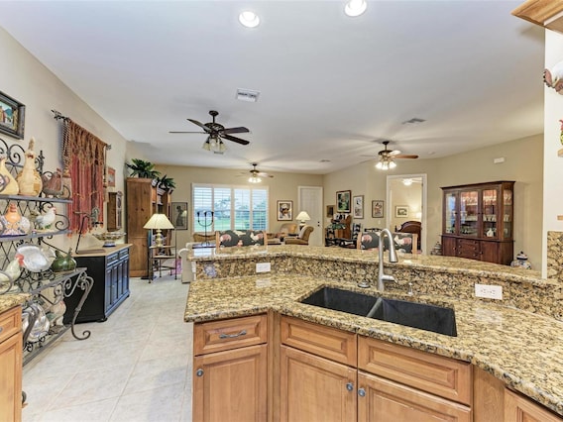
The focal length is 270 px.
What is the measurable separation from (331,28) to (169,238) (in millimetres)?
6340

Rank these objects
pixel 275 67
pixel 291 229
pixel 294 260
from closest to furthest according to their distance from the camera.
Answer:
pixel 294 260
pixel 275 67
pixel 291 229

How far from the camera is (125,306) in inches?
157

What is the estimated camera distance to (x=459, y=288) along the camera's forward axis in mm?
1572

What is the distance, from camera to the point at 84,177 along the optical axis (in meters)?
3.57

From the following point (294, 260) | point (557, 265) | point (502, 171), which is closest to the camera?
point (557, 265)

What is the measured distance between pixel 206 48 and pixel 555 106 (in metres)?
2.43

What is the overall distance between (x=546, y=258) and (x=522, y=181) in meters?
4.83

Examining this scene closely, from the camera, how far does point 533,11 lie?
1.10 metres

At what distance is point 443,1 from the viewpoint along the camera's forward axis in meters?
1.77

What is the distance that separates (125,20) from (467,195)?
239 inches

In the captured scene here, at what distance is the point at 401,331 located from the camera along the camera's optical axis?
116cm

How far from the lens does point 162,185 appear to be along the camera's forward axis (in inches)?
256

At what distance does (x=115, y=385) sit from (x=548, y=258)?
300cm

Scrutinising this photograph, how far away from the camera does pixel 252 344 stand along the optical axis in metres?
1.47

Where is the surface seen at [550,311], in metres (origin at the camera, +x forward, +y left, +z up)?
(1.25, -1.29, -0.48)

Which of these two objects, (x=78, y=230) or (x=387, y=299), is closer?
(x=387, y=299)

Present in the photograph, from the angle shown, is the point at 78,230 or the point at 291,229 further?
the point at 291,229

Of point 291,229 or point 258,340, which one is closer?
point 258,340

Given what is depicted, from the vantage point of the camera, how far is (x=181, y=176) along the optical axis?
848 centimetres

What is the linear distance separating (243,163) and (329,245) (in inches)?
144

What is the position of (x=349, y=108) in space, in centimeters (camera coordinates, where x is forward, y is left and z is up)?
(368, -93, 140)

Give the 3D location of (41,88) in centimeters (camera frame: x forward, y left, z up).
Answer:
(277, 233, 119)
